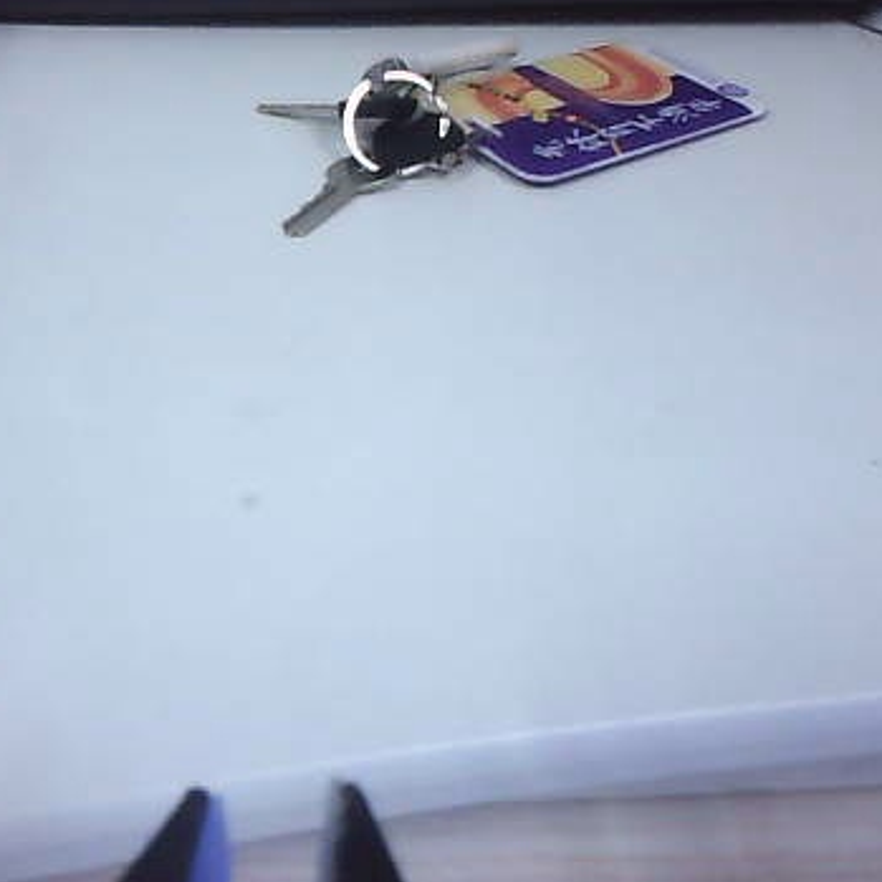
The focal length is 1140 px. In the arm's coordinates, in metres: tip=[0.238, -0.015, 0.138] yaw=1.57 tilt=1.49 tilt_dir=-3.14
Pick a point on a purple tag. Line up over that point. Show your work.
Purple tag: at (600, 112)
Going straight down, the gripper lands: below the picture
Gap right in the picture ≈ 0.076 m
Gap up in the picture ≈ 0.307 m
Picture right, in the arm's axes = (cos(yaw), sin(yaw)) = (cos(1.57), sin(1.57)) = (0.001, 1.000)
Picture up, in the arm's axes = (-sin(yaw), cos(yaw)) = (-1.000, 0.001)
Move = gap right × picture right + gap up × picture up = 0.076 × (0.001, 1.000) + 0.307 × (-1.000, 0.001) = (-0.307, 0.076) m
Target = tip + move = (0.238, -0.015) + (-0.307, 0.076) = (-0.069, 0.061) m
Length of the move = √((-0.307)² + 0.076²) = 0.316 m
Lined up already (within 0.02 m)? 0.316 ≥ 0.02, so no
